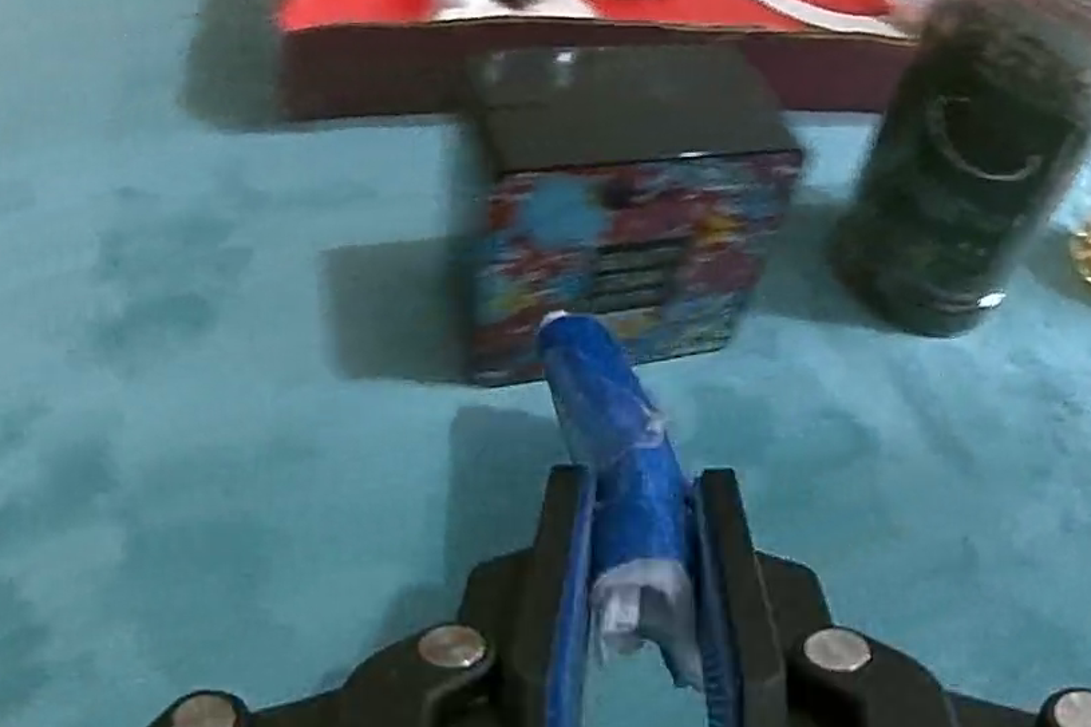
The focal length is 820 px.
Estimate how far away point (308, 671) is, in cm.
13.2
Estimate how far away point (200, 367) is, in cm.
17.3
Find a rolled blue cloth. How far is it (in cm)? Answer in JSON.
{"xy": [620, 455], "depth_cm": 12.1}
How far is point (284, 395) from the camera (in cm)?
17.3
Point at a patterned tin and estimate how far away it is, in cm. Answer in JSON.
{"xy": [627, 214], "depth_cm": 16.0}
